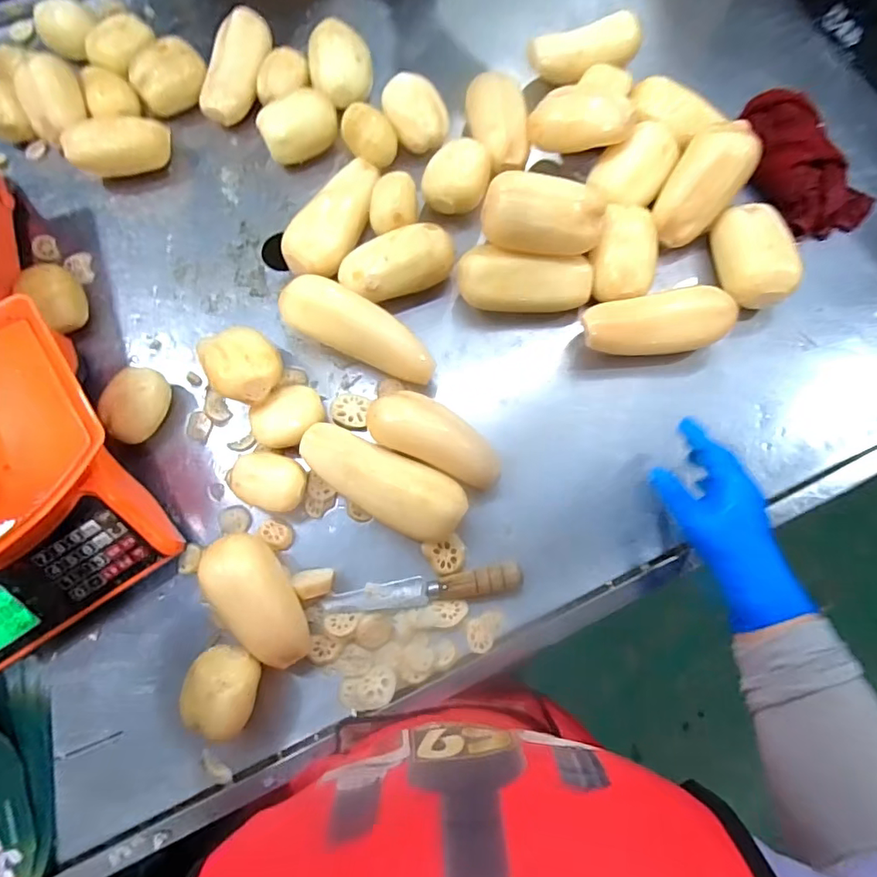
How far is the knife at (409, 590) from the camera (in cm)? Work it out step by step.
Edge pixels: (321, 607), (522, 576)
Actual size across the view ≈ 20.6 cm
Size in the image = √((522 − 321)² + (607 − 576)²) = 203 px
Focal length ≈ 520 px
Distance from the camera = focal length × actual size / size in the image = 520 × 20.6 / 203 = 52.8 cm
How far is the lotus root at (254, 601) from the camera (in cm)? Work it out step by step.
Edge pixels: (214, 541), (296, 663)
Actual size across the view ≈ 14.5 cm
Size in the image = √((296 − 214)² + (663 − 541)²) = 147 px
Distance from the camera = focal length × actual size / size in the image = 520 × 14.5 / 147 = 51.3 cm
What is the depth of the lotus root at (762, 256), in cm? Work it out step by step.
Edge pixels: (756, 203), (756, 310)
Actual size across the view ≈ 12.7 cm
Size in the image = 310 − 203 = 107 px
Distance from the camera = focal length × actual size / size in the image = 520 × 12.7 / 107 = 61.7 cm
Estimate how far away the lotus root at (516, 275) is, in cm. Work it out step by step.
Edge pixels: (455, 274), (591, 292)
Actual size across the view ≈ 16.0 cm
Size in the image = √((591 − 455)² + (292 − 274)²) = 137 px
Distance from the camera = focal length × actual size / size in the image = 520 × 16.0 / 137 = 60.7 cm
